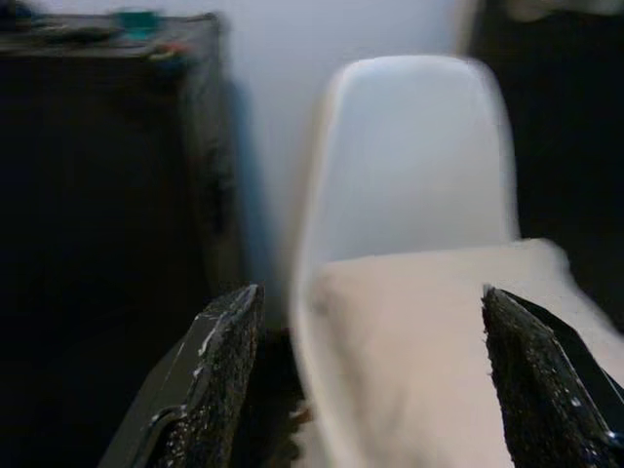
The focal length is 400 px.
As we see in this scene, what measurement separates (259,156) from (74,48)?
1.537ft

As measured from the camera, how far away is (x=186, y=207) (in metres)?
0.397

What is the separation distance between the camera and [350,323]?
1.624 feet

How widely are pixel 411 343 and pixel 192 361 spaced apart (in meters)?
0.410

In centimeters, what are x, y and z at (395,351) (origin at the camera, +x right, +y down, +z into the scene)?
(8.8, 13.1, 44.8)

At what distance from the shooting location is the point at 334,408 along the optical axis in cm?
45.2

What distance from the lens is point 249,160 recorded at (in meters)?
0.793

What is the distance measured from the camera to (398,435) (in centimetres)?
38.8

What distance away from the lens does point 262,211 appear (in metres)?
0.856

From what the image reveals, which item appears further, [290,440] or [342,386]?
[290,440]

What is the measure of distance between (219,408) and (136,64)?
1.042ft

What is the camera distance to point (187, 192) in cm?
38.7

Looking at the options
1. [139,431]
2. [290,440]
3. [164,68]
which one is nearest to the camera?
[139,431]

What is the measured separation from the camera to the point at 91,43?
1.135 feet

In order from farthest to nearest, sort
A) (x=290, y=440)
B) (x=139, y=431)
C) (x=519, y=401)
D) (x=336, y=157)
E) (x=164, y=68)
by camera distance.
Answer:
(x=290, y=440)
(x=336, y=157)
(x=164, y=68)
(x=519, y=401)
(x=139, y=431)

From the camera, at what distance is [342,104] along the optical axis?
556mm

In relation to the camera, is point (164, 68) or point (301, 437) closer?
point (164, 68)

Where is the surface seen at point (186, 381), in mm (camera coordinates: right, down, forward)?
(-24, 27, 73)

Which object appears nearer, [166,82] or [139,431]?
[139,431]

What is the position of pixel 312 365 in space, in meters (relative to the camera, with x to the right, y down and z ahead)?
(-0.006, 0.165, 0.508)

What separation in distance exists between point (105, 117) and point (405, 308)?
0.382 metres

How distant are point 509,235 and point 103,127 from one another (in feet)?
2.085

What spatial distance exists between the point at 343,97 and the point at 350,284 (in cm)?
25.8
